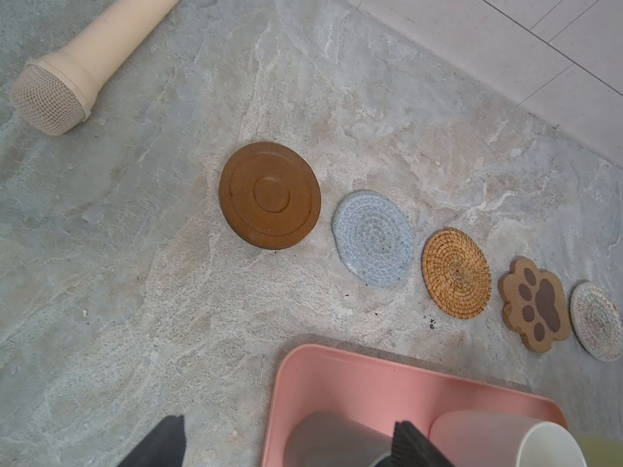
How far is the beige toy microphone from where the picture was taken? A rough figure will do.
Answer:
Maybe 9 inches.
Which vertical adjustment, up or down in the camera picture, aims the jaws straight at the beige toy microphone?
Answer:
Shift up, then it points at the beige toy microphone.
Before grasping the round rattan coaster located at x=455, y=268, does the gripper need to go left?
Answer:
Nope
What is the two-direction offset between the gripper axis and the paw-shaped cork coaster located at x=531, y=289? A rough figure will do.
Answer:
The alignment correction needed for the paw-shaped cork coaster located at x=531, y=289 in the gripper's own frame is 13 inches to the right and 5 inches down.
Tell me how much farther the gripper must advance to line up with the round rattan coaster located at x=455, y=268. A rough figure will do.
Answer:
I'd say 10 inches.
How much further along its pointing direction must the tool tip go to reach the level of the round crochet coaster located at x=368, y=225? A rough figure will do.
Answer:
10 inches.
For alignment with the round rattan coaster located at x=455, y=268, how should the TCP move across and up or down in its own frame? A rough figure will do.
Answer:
In the gripper frame, pointing the fingers straight at the round rattan coaster located at x=455, y=268 calls for a shift of 8 inches to the right and 4 inches down.
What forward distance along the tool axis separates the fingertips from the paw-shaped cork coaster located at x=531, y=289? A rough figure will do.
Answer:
11 inches.
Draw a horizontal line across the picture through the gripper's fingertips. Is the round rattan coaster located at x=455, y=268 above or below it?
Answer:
In the picture, the round rattan coaster located at x=455, y=268 is above the gripper's fingertips.
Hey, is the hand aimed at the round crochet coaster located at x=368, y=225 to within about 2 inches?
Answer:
Nope
